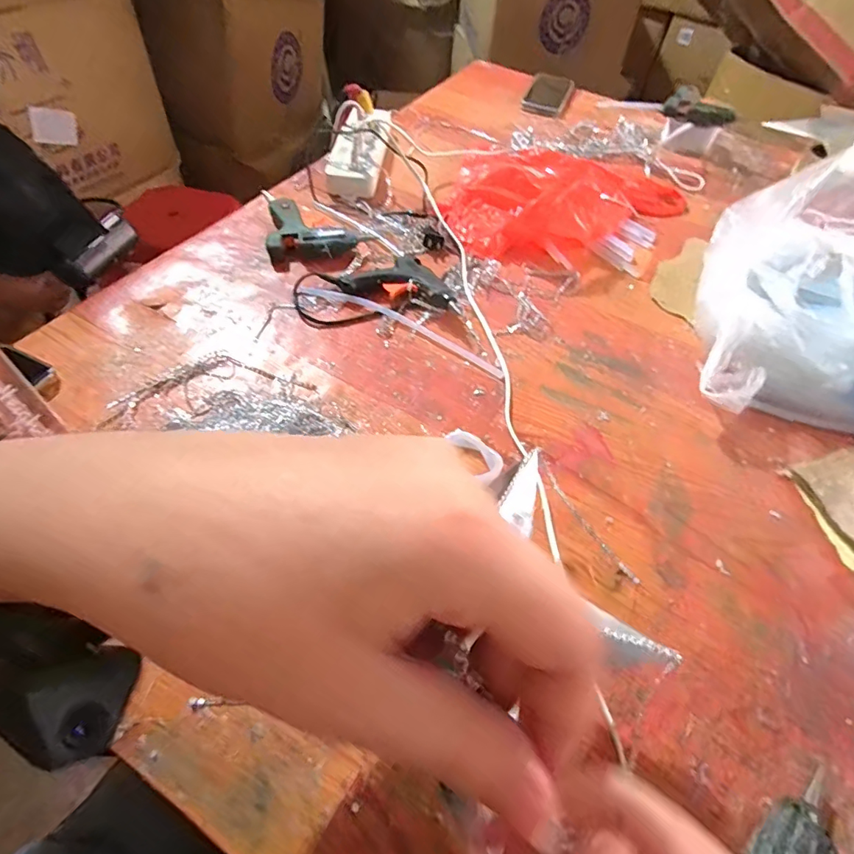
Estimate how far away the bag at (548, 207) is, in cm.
68.8
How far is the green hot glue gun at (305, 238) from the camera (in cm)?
62.7
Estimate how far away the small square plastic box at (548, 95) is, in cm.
92.5
